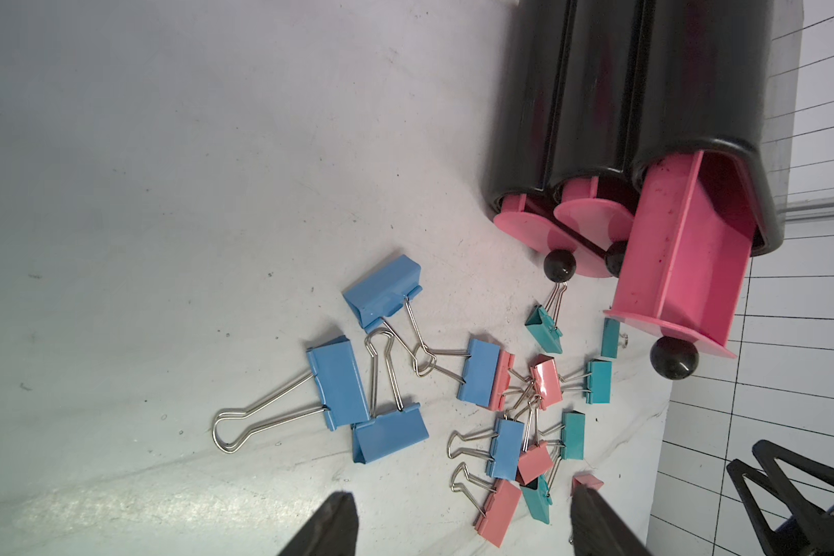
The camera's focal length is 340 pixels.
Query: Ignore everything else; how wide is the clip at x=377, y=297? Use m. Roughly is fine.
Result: 0.03 metres wide.
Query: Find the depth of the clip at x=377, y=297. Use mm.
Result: I'd estimate 222 millimetres.
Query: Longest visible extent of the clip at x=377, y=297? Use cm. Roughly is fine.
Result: Probably 5 centimetres.
